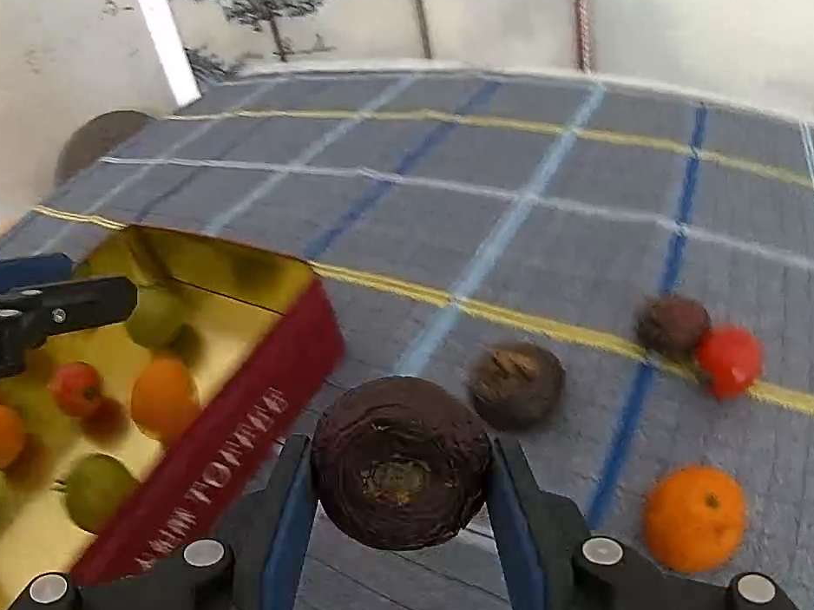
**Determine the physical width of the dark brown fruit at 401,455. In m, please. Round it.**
Something like 0.04 m.

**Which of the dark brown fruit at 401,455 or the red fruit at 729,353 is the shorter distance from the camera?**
The dark brown fruit is closest.

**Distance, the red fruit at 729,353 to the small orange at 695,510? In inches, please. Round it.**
Around 3 in.

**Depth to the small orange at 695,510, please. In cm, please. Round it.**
It's roughly 15 cm from the lens.

